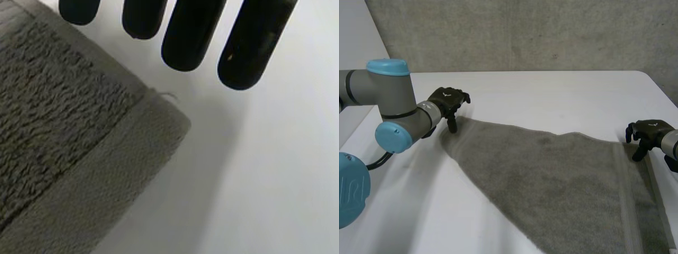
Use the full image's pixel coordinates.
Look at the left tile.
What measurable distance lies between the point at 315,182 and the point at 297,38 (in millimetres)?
112

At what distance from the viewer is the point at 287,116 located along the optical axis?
0.21 meters

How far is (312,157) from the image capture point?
7.76 inches

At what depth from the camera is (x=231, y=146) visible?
17.7 cm

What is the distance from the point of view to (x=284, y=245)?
15.6 cm

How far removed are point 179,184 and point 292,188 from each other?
51 mm

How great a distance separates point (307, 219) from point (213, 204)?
0.127 feet

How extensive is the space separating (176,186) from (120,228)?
0.093 ft

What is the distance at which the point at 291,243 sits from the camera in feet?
0.52

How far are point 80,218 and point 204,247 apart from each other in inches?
1.54

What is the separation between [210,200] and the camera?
153 millimetres

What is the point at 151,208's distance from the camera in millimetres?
139

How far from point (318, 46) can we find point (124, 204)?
184mm

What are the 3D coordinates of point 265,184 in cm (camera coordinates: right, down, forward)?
(3.4, 2.1, 17.2)

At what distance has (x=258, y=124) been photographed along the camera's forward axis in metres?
0.20

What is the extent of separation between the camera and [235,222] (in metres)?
0.15

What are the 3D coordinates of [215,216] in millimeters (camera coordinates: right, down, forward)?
(14, 29, 150)

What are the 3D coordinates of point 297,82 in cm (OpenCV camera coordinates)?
(6.3, -2.2, 23.4)
